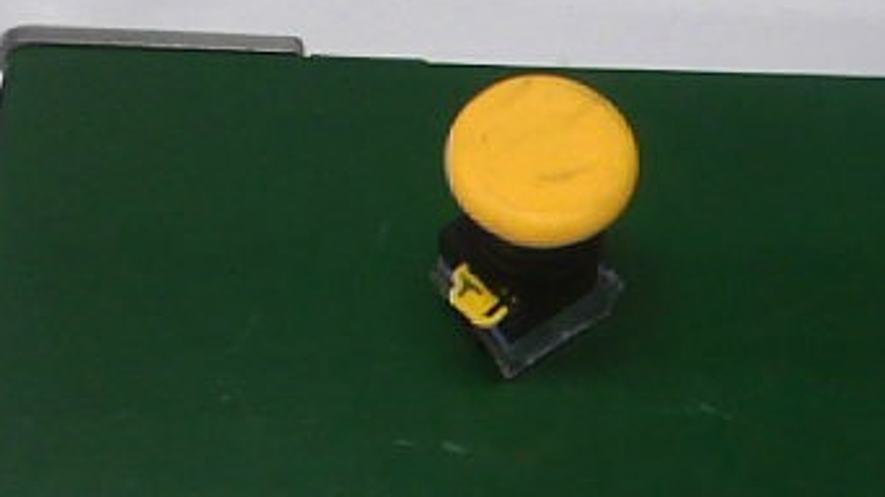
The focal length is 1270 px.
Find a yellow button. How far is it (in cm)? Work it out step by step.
Pixel: (542, 151)
Edges: (446, 161), (637, 161)
Size in pixels = 637 - 446 = 191 px
Physical size ≈ 3.9 cm
Distance from the camera = focal length × physical size / size in pixels = 1270 × 3.9 / 191 = 25.9 cm
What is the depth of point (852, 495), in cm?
30.3
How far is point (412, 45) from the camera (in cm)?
42.6
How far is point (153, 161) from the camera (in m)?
0.326
